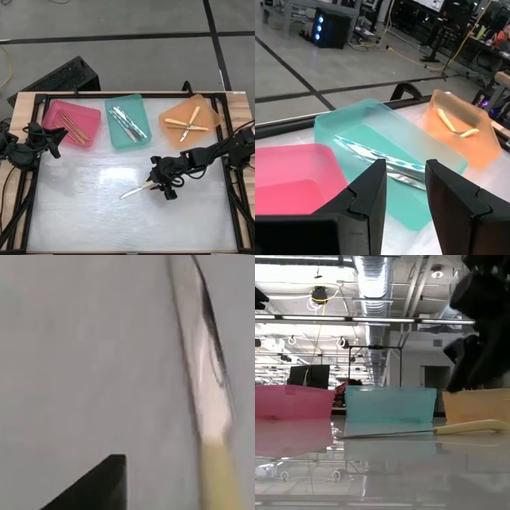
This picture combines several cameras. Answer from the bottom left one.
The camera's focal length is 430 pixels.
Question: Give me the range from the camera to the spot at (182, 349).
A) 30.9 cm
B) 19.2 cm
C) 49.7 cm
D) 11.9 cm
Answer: B) 19.2 cm

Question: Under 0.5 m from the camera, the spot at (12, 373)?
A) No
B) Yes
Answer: B) Yes

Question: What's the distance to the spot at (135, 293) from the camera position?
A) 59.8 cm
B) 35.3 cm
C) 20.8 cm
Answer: C) 20.8 cm

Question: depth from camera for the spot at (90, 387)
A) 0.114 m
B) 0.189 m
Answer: B) 0.189 m

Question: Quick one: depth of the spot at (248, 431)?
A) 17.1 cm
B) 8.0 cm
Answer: A) 17.1 cm

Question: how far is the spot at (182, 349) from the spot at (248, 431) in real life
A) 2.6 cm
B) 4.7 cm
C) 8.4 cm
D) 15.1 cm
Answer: B) 4.7 cm

